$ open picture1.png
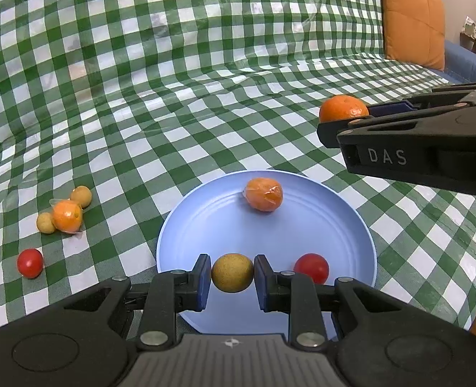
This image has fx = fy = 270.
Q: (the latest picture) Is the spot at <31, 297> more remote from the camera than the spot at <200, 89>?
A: No.
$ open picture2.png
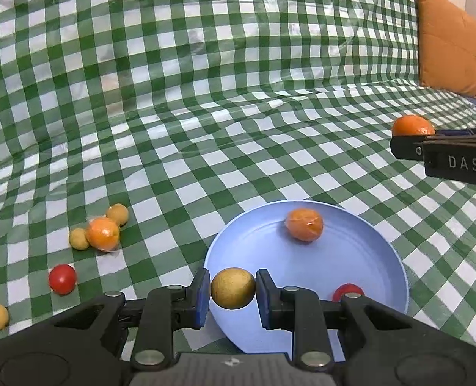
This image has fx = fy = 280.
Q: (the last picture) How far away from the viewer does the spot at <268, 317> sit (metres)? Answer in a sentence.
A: The spot at <268, 317> sits 0.095 m from the camera.
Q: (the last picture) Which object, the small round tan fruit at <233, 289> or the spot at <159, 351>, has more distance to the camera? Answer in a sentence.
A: Checking the small round tan fruit at <233, 289> against the spot at <159, 351>, the farther from the camera turns out to be the small round tan fruit at <233, 289>.
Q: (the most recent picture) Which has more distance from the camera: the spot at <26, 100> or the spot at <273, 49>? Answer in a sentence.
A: Between the spot at <273, 49> and the spot at <26, 100>, the more distant from the lens is the spot at <273, 49>.
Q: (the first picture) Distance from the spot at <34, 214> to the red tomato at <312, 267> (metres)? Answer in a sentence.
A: Between the red tomato at <312, 267> and the spot at <34, 214>, the distance is 0.335 m.
